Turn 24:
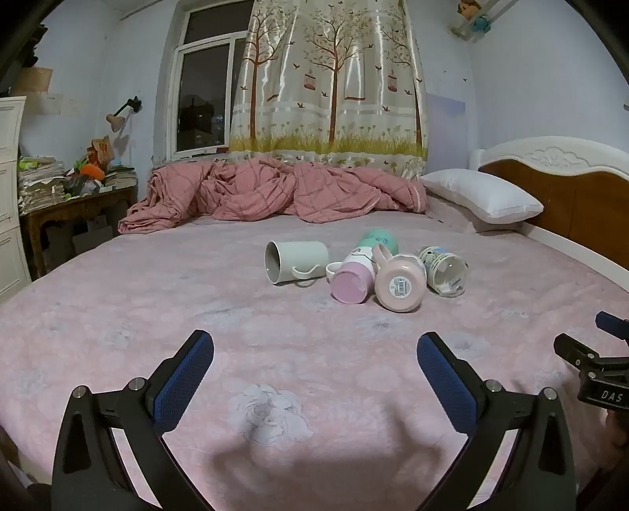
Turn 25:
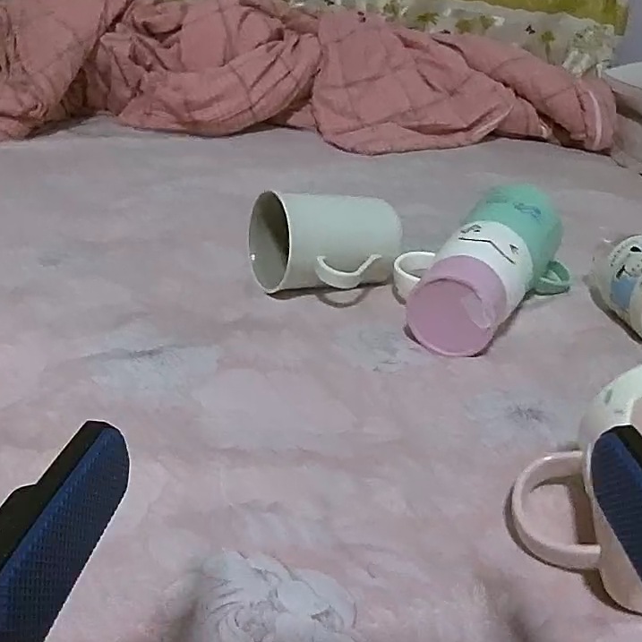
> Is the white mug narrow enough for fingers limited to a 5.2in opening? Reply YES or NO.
YES
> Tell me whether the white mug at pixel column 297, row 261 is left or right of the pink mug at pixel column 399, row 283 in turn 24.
left
